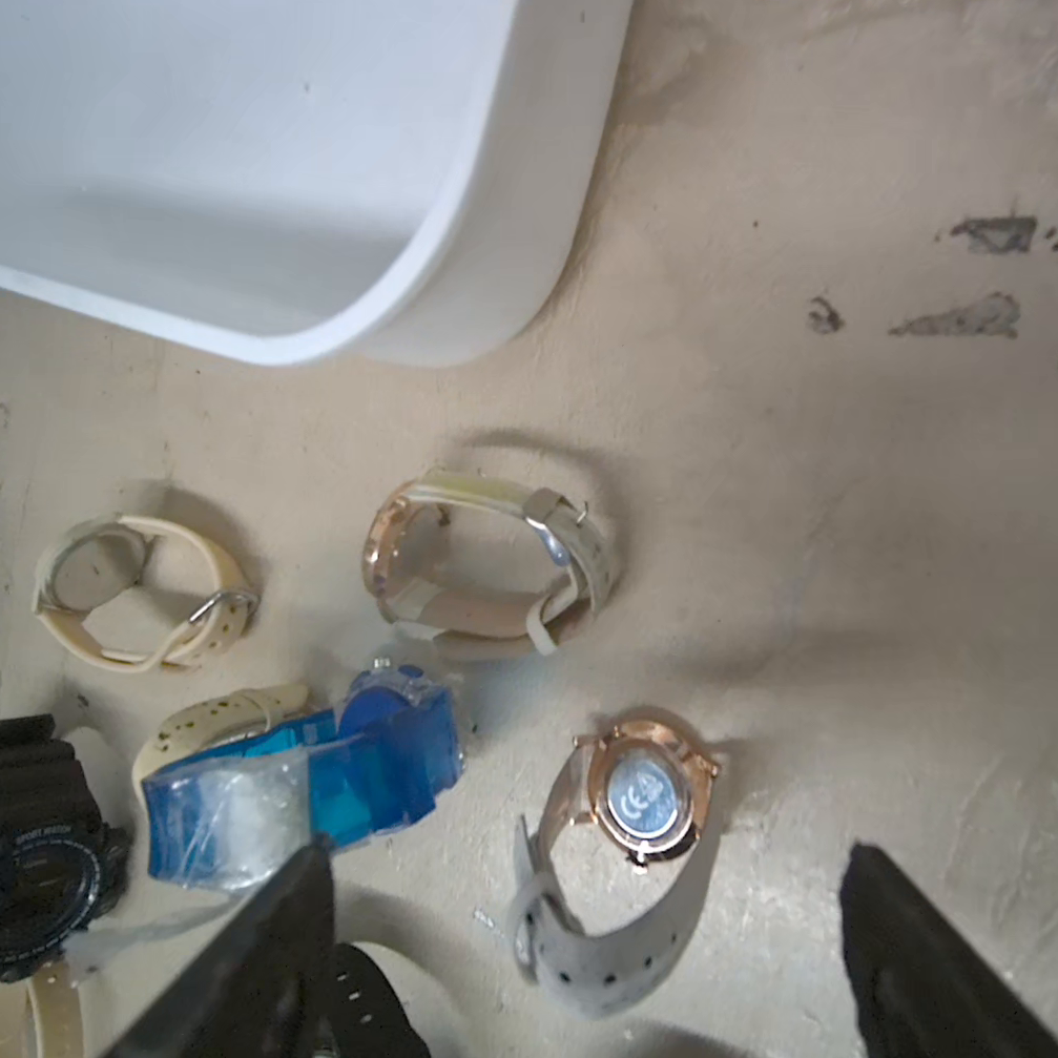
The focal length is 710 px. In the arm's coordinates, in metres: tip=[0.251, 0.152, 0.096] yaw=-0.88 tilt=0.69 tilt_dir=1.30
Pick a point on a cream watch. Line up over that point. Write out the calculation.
Cream watch: pixel (92, 564)
Spot straight below the gripper: (743, 751)
Gap right in the image ≈ -0.222 m
Gap up in the image ≈ 0.039 m
Image right, in the arm's axes = (cos(yaw), sin(yaw)) = (cos(-0.88), sin(-0.88)) = (0.637, -0.771)
Image up, in the arm's axes = (-sin(yaw), cos(yaw)) = (0.771, 0.637)
Move = gap right × image right + gap up × image up = -0.222 × (0.637, -0.771) + 0.039 × (0.771, 0.637) = (-0.111, 0.196) m
Target = tip + move = (0.251, 0.152) + (-0.111, 0.196) = (0.140, 0.348) m
Length of the move = √((-0.111)² + 0.196²) = 0.225 m
Already lined up (within 0.02 m)? 0.225 ≥ 0.02, so no
